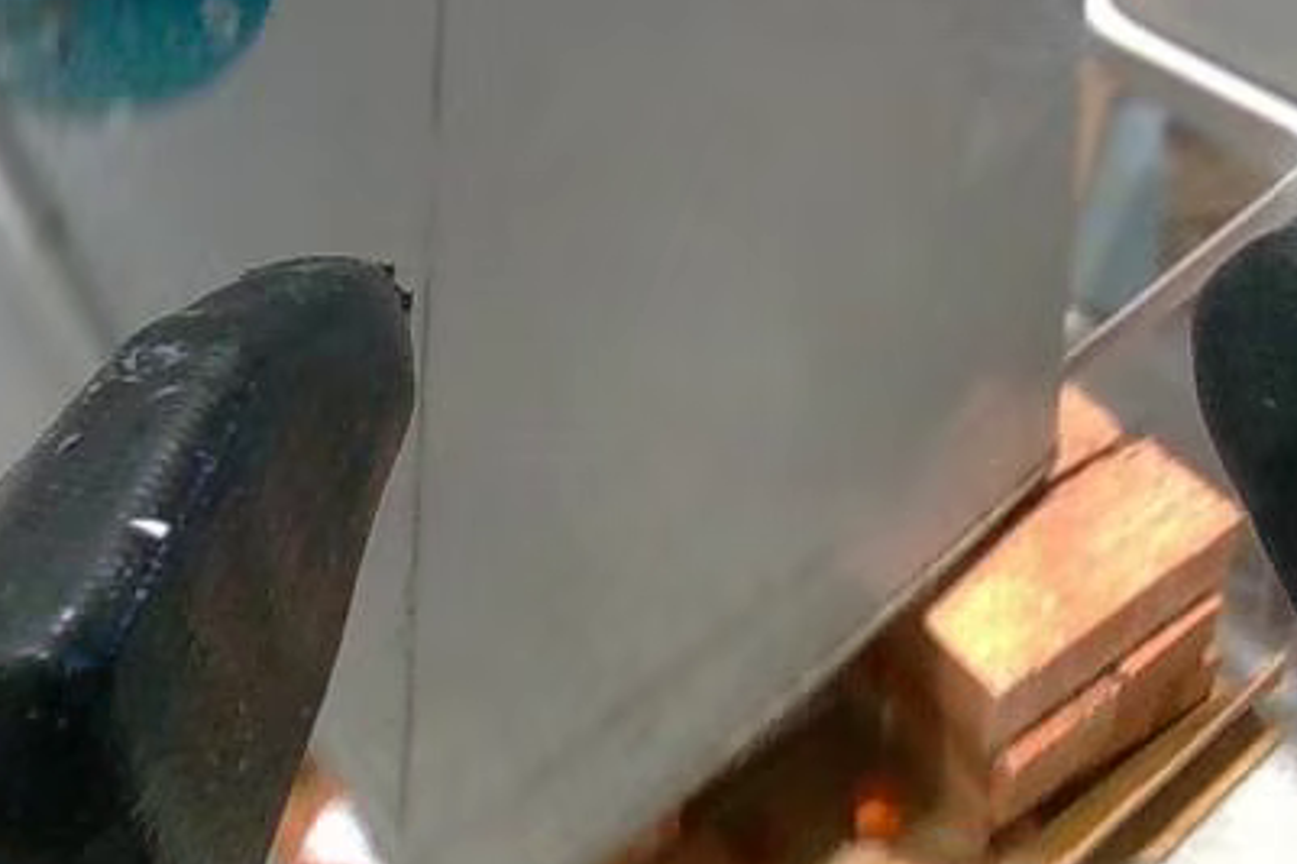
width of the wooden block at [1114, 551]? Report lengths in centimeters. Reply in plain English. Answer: Around 9.4cm, I'd say.
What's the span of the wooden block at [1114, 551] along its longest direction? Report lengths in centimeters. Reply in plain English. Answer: About 21.4cm, I think.
